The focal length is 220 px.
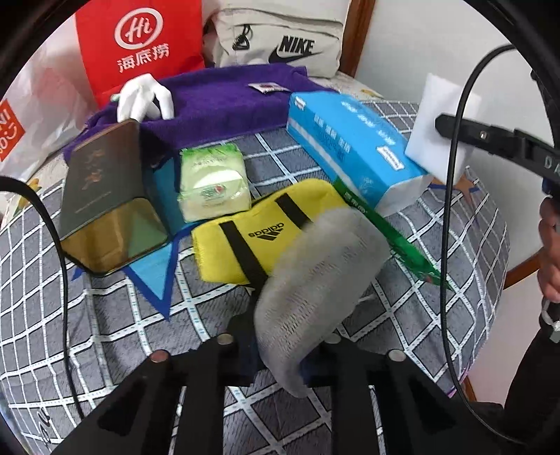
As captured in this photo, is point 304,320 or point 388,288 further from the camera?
point 388,288

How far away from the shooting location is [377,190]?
0.494ft

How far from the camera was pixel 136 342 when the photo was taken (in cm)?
11.5

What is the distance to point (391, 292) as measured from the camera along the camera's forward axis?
15.5cm

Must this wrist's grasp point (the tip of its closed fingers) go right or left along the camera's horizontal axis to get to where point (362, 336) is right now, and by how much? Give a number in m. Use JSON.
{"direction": "right", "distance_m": 0.063}

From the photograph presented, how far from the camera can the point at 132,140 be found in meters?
0.129

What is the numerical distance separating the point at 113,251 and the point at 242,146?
16.7 centimetres

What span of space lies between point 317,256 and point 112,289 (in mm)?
158

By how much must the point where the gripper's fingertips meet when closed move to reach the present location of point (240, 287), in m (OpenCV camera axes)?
(-0.024, -0.005, 0.013)

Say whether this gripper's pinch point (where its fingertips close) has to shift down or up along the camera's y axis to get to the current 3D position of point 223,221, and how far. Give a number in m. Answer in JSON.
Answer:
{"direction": "up", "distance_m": 0.051}

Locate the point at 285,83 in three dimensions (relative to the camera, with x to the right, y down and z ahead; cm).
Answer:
(1.6, -29.2, 31.4)

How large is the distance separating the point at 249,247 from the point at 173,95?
13.11 inches

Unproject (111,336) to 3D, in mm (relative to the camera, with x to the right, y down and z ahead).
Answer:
(-121, 68, 112)

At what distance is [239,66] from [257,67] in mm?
34

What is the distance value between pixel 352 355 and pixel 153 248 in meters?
0.155

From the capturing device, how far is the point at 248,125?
218 mm

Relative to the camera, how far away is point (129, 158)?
0.386 ft

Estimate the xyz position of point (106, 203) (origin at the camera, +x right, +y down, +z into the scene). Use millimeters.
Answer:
(-102, -24, 98)

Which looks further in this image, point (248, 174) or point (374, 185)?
point (248, 174)

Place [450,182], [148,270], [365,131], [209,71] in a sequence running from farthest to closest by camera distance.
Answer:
1. [209,71]
2. [365,131]
3. [148,270]
4. [450,182]

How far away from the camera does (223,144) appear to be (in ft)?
0.713

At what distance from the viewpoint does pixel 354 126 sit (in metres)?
0.167

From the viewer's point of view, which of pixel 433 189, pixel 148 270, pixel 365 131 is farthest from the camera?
pixel 433 189

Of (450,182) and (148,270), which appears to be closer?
(450,182)

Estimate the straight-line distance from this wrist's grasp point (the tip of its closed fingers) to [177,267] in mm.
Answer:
77

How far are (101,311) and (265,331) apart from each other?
0.137 meters

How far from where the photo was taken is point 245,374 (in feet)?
0.213
